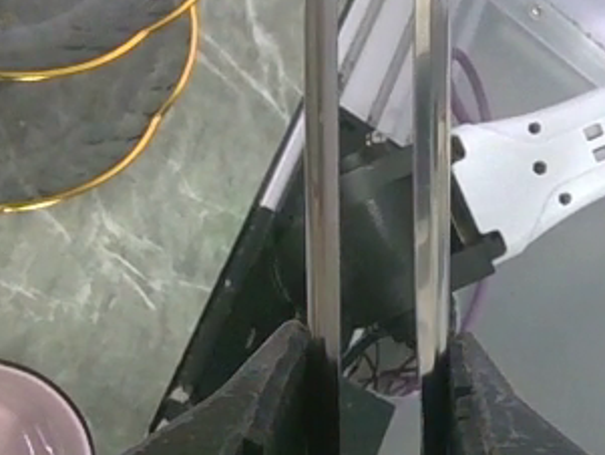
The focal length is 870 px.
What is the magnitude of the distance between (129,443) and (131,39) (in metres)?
0.213

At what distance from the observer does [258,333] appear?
0.482 metres

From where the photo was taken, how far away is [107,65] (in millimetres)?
478

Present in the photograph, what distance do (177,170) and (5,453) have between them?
0.585 ft

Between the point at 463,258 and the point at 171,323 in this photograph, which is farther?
the point at 171,323

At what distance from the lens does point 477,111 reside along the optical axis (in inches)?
23.35

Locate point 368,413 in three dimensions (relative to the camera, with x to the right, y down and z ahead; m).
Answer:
(0.039, 0.108, 0.500)

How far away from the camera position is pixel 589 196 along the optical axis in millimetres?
379

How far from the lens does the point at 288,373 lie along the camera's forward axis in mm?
118

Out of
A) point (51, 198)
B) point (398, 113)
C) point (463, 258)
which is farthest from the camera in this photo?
point (398, 113)

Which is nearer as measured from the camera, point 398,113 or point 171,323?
point 171,323

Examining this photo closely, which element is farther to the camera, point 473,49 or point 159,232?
point 473,49

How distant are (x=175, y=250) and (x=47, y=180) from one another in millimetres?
73

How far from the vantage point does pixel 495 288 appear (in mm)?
564

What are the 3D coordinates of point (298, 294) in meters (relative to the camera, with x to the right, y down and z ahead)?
(-0.001, 0.037, 0.477)

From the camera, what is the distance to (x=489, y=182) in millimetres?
375

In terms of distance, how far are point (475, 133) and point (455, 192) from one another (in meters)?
0.028

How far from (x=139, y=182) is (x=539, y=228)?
0.715 feet

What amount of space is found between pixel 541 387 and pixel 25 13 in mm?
380

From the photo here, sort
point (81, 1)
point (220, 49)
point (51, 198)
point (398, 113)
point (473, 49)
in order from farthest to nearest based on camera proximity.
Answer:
1. point (473, 49)
2. point (398, 113)
3. point (220, 49)
4. point (81, 1)
5. point (51, 198)

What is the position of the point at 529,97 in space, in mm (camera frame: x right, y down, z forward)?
(166, -94, 618)

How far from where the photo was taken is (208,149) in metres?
0.501

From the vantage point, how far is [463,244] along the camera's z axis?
373mm
